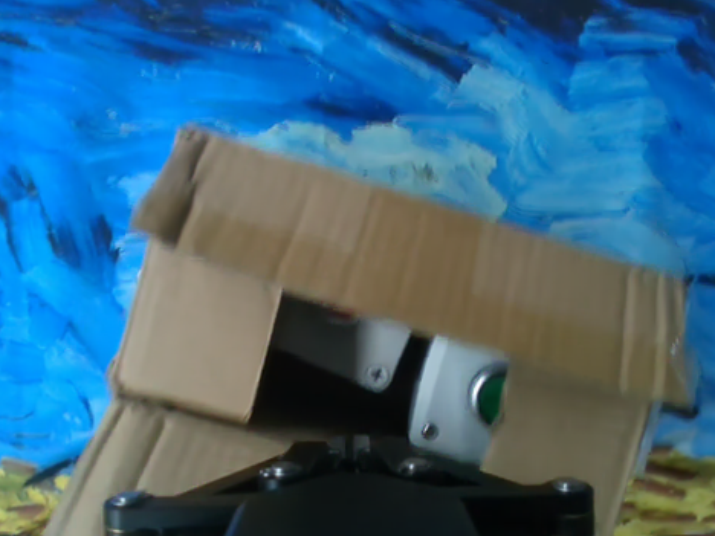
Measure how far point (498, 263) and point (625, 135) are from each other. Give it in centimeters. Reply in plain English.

The Euclidean distance from point (498, 263) to point (625, 135) measures 19.6 cm.

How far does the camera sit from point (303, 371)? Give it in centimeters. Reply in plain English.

From the lens, point (303, 371) is about 34.4 cm away.

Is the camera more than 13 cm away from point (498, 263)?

yes

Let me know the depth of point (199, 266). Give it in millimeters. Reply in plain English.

The range from the camera to point (199, 266) is 273 mm.

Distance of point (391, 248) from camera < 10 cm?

no

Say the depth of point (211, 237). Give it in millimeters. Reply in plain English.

The camera is separated from point (211, 237) by 252 mm.

